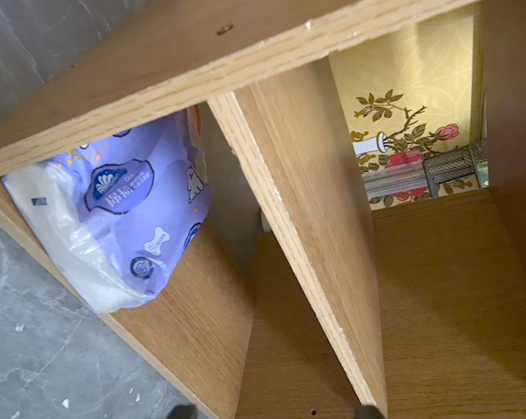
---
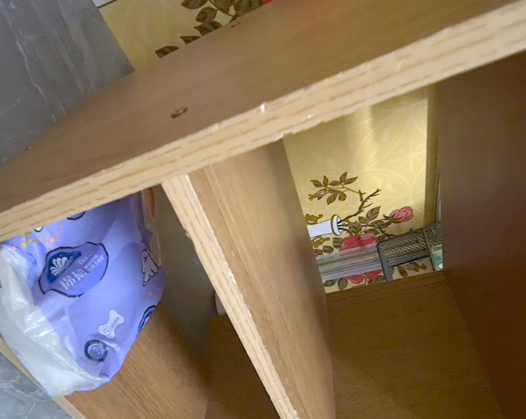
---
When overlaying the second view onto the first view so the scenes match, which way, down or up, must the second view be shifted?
up

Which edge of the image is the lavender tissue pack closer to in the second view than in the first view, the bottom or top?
bottom

